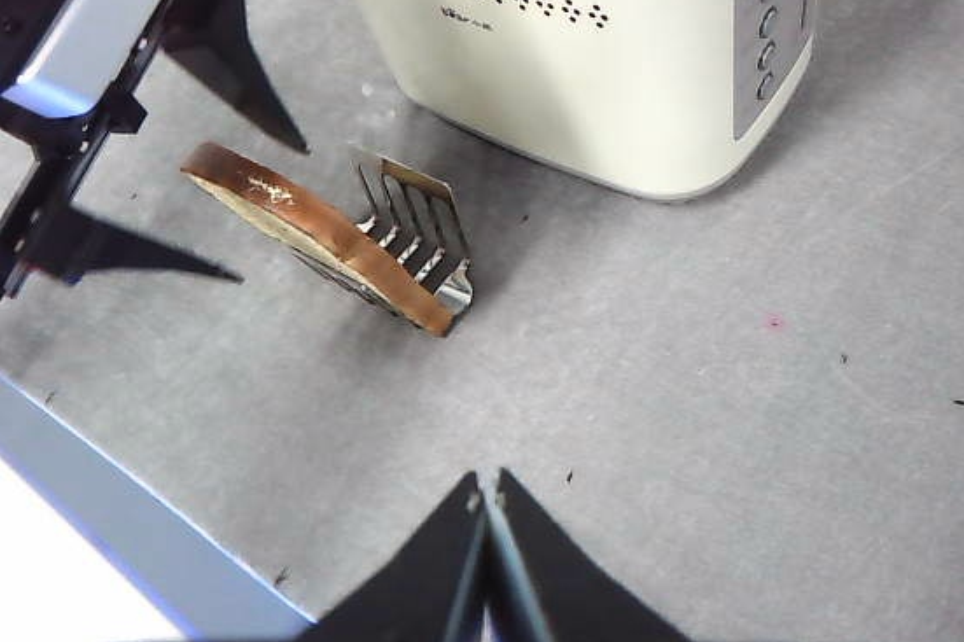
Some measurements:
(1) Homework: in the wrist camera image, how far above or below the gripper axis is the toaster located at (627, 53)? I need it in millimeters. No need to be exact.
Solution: up by 63 millimetres
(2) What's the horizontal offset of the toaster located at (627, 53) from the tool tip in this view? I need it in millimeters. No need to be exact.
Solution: right by 61 millimetres
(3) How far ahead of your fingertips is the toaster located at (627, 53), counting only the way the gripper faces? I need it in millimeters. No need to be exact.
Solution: 267 millimetres
